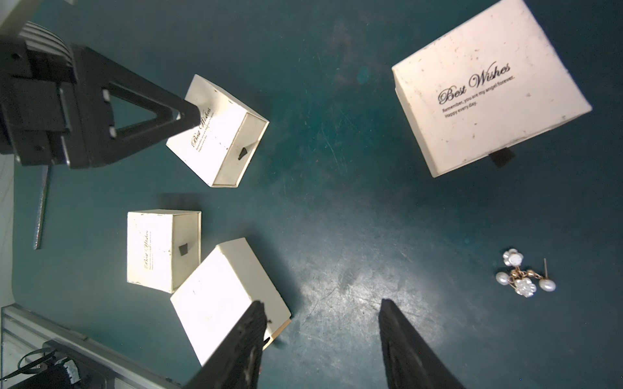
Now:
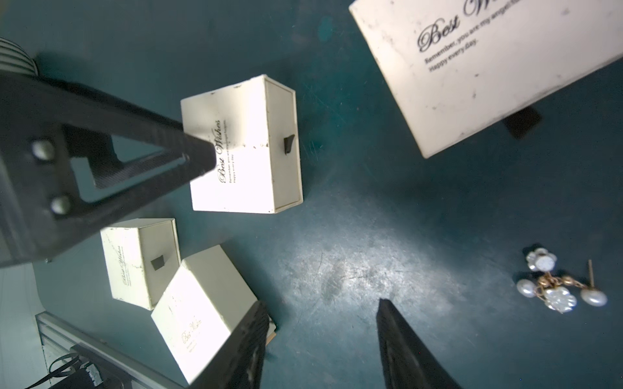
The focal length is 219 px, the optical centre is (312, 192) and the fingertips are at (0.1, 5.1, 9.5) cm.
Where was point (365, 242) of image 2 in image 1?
[381, 240]
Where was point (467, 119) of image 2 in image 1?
[468, 151]
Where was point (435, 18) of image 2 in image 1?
[450, 84]
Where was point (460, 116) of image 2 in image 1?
[464, 149]
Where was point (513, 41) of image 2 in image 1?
[498, 106]
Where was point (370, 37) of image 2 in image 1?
[405, 89]
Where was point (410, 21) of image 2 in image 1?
[434, 83]
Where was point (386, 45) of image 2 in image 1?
[416, 96]
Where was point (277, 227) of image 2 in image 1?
[303, 224]
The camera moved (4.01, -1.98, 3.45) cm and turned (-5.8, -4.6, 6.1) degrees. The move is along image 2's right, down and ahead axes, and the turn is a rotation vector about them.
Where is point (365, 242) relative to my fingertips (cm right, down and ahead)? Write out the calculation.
In image 1: (381, 240)
Lens distortion: small
Corrected for the turn = (381, 240) rotated by (5.8, 4.6, -6.1) degrees = (403, 210)
Parallax in x = 403 - 365 = 38 px
Pixels from centre = 403 - 312 = 91 px
Depth = (focal length · move right - pixels from centre · move ahead) / parallax = (219 · 4.01 - 91 · 3.45) / 38 = (878.19 - 313.95) / 38 = 564.24 / 38 = 14.8 cm
Right of the camera ≈ 3.6 cm
Down from the camera ≈ 3.2 cm
Offset = (right, down, depth) - fingertips = (3.6, 3.2, 14.8) - (0.1, 5.1, 9.5) = (3.5, -1.9, 5.3) cm
Between the fingers? no
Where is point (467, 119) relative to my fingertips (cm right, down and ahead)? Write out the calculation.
In image 1: (468, 151)
Lens distortion: small
Corrected for the turn = (468, 151) rotated by (5.8, 4.6, -6.1) degrees = (494, 105)
Parallax in x = 494 - 467 = 27 px
Pixels from centre = 494 - 312 = 182 px
Depth = (focal length · move right - pixels from centre · move ahead) / parallax = (219 · 4.01 - 182 · 3.45) / 27 = (878.19 - 627.9) / 27 = 250.29 / 27 = 9.3 cm
Right of the camera ≈ 6.6 cm
Down from the camera ≈ -2.9 cm
Offset = (right, down, depth) - fingertips = (6.6, -2.9, 9.3) - (0.1, 5.1, 9.5) = (6.5, -8.0, -0.2) cm
Between the fingers? no
